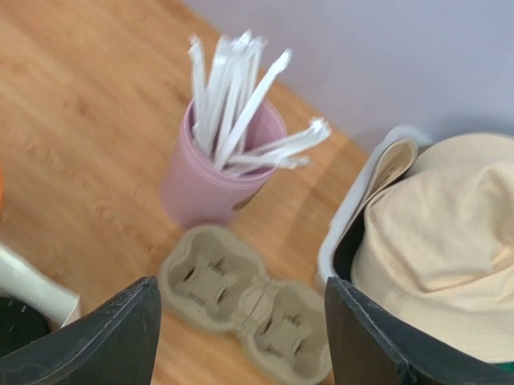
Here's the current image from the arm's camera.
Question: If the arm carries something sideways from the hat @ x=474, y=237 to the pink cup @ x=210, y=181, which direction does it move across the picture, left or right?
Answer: left

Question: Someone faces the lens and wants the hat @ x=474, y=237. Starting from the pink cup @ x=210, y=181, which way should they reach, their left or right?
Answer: left

